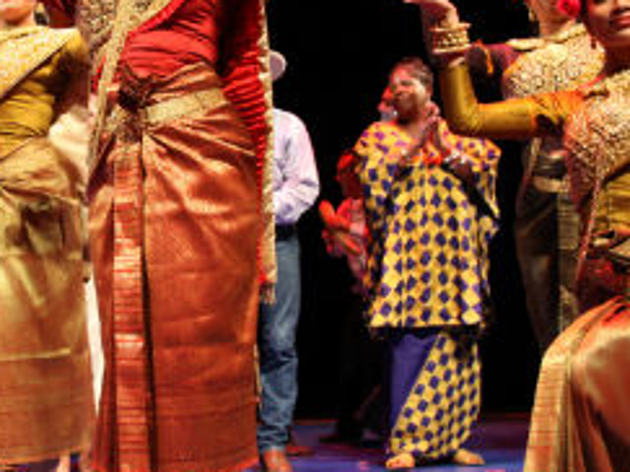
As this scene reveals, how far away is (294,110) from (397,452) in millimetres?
3085

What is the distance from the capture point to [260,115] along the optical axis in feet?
9.61

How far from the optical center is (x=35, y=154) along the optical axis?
139 inches

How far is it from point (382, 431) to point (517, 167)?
10.3 ft

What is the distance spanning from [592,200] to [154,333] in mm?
1320

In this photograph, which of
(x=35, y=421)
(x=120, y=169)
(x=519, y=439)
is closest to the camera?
(x=120, y=169)

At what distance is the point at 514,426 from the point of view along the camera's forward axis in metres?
7.45

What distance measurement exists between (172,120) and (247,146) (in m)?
0.21

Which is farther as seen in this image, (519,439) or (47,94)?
(519,439)

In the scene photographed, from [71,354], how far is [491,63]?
224 centimetres

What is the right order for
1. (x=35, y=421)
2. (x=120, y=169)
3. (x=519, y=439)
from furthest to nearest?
1. (x=519, y=439)
2. (x=35, y=421)
3. (x=120, y=169)

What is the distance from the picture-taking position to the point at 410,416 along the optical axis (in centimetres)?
531

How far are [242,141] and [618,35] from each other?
1.20m

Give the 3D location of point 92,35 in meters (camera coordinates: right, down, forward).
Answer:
(-0.55, -0.50, 2.85)

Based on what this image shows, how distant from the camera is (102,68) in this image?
9.15 ft

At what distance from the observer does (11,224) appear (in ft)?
11.1

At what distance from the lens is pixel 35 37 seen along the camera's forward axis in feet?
12.0

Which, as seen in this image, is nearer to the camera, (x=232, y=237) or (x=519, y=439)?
(x=232, y=237)

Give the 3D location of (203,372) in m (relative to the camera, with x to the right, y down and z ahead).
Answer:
(-0.25, 0.30, 2.61)

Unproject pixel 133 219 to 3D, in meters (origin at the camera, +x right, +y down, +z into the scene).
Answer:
(-0.42, -0.04, 2.65)

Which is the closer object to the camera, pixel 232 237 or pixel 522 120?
pixel 232 237

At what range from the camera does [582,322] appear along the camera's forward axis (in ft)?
10.0

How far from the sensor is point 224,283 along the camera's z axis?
267cm
